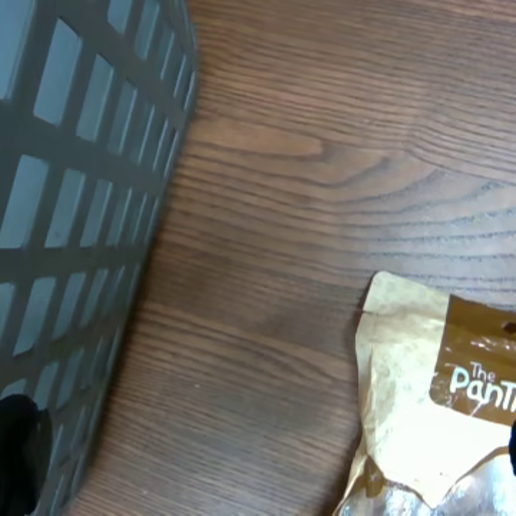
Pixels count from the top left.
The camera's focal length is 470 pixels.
> To grab the grey basket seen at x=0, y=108, do I steer left or right?
A) right
B) left
B
> How far is the snack bag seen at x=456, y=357 displaced sideways from the gripper fingers?
A) left by 9.9 cm
B) right by 9.9 cm
B
> gripper cam: up or down to line up with the grey basket?
A) up
B) down
A
> The snack bag — how far ahead of the fingertips along the approach axis?
A) 12.2 cm
B) 21.4 cm
A
> Is the grey basket still farther away than 3 cm along the line the tool tip is pointing?
A) Yes
B) No
A
